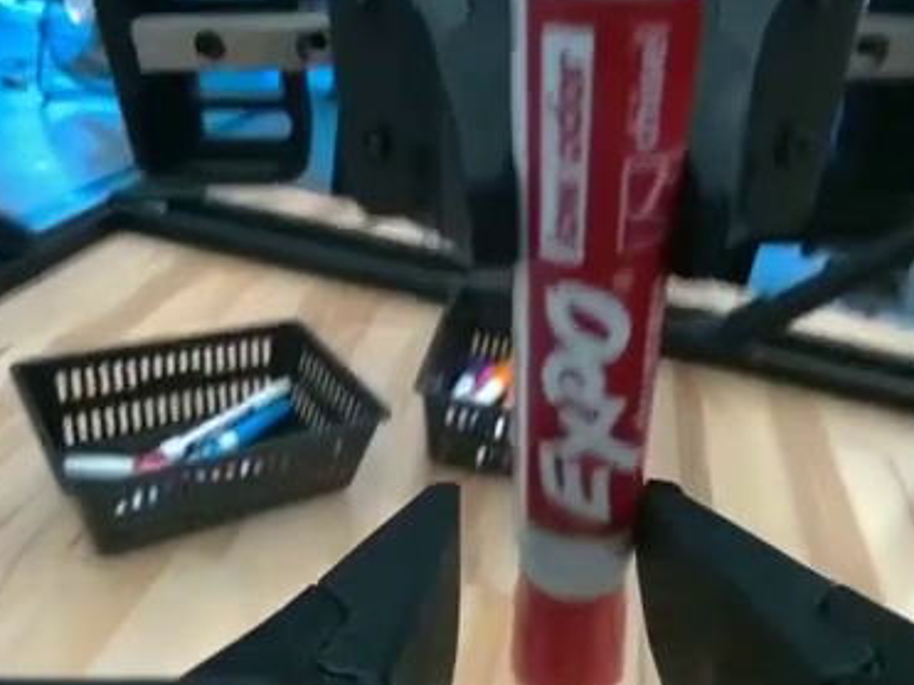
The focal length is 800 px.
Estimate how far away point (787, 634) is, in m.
0.066
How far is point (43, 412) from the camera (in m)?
0.396
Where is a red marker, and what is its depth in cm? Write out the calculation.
Location: (585, 356)
Edges: (516, 333), (658, 348)
Size in pixels = √((658 − 516)² + (348 − 333)²) = 143 px
Actual size ≈ 1.7 cm
Distance = focal length × actual size / size in pixels = 800 × 1.7 / 143 = 9.5 cm
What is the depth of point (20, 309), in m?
0.532
